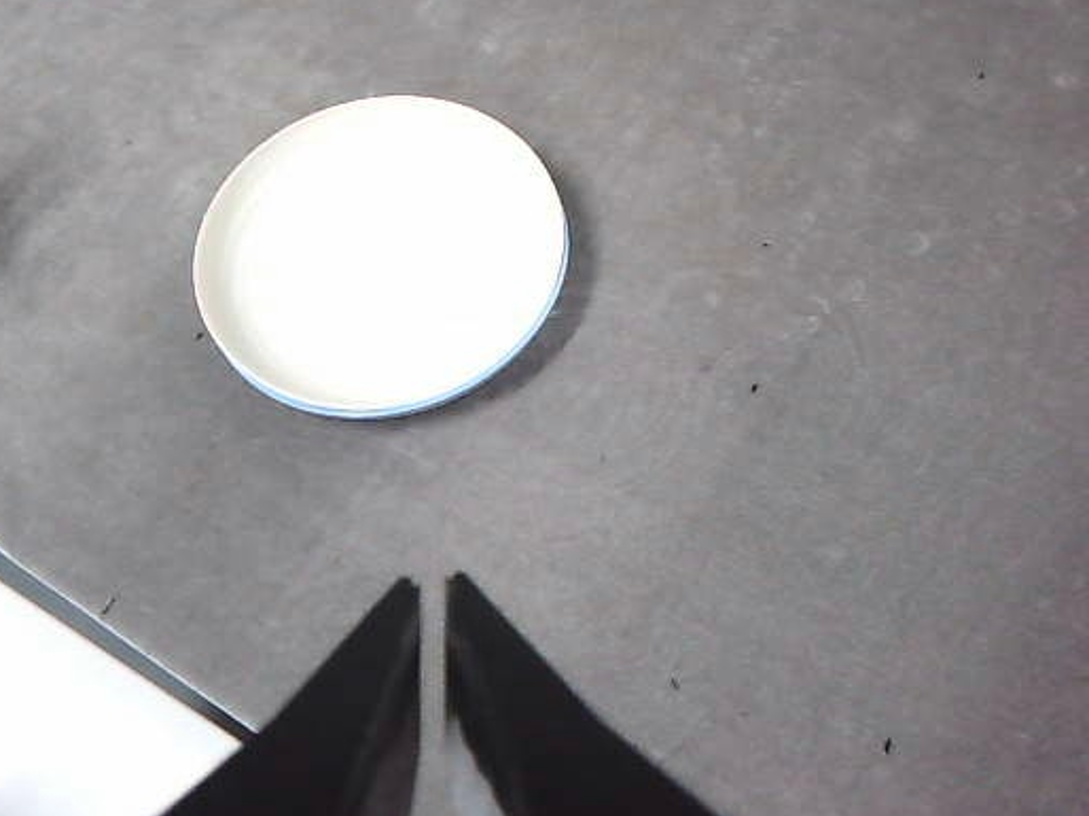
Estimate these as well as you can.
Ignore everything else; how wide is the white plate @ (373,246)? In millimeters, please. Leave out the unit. 200
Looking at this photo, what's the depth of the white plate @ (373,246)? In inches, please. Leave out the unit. 21.3
